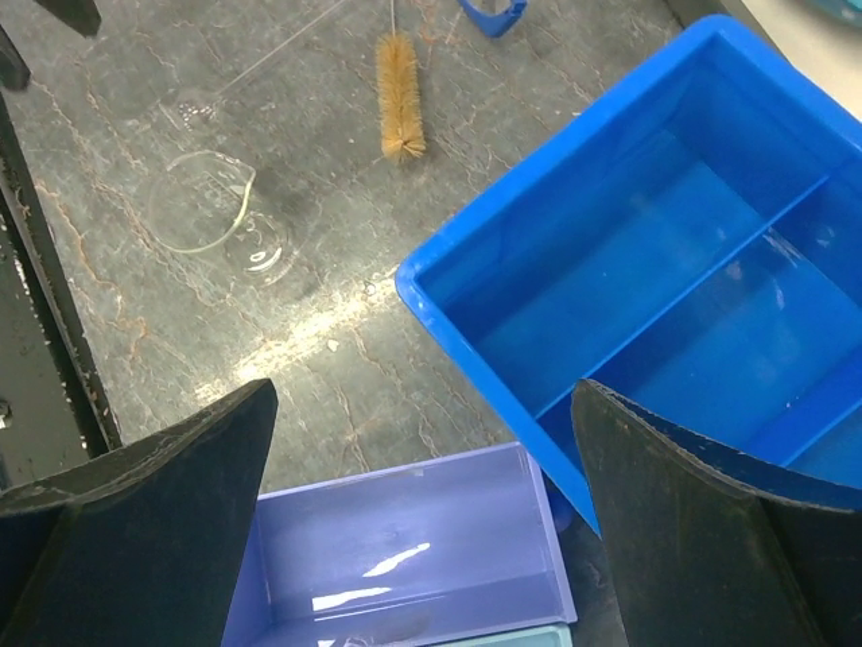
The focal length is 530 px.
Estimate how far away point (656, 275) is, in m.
0.301
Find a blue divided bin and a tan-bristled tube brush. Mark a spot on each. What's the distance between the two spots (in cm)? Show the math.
Blue divided bin: at (666, 252), depth ≈ 30.2 cm
Tan-bristled tube brush: at (402, 140), depth ≈ 31.6 cm
Gap across the image ≈ 16.8 cm
Depth gap = 31.6 − 30.2 = 1.4 cm
Distance = √(gap across the image² + depth gap²) = √(16.8² + 1.4²) = 16.9 cm
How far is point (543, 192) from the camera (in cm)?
25.5
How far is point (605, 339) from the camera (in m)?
0.298
